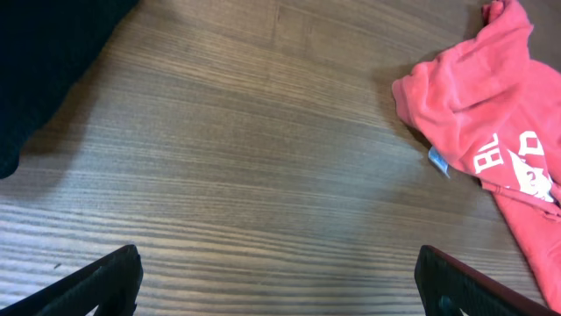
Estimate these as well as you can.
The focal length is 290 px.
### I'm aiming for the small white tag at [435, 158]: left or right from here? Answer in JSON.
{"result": "right"}

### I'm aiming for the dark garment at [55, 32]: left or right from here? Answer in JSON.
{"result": "left"}

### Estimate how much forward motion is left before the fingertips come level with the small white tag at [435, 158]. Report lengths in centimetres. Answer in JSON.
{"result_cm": 22.6}

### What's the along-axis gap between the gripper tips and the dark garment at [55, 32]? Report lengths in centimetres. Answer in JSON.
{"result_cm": 12.6}

